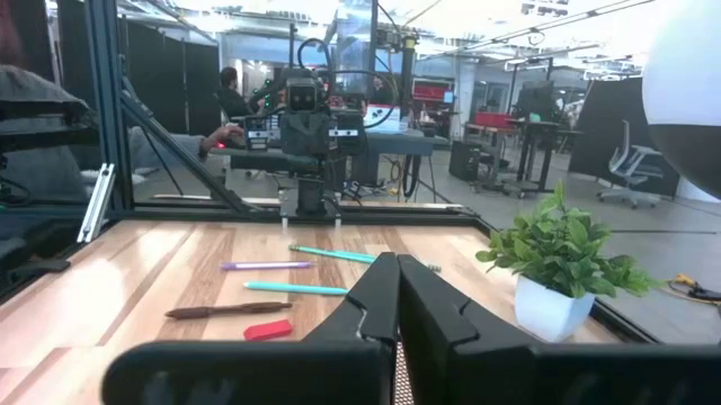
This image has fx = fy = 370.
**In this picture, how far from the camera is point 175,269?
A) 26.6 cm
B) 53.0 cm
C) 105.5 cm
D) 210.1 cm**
B

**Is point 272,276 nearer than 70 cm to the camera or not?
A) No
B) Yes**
B

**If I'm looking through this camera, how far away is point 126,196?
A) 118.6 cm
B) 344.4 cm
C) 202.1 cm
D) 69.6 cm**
D

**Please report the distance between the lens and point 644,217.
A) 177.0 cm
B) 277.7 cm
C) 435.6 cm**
C

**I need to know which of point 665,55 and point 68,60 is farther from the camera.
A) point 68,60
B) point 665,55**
A

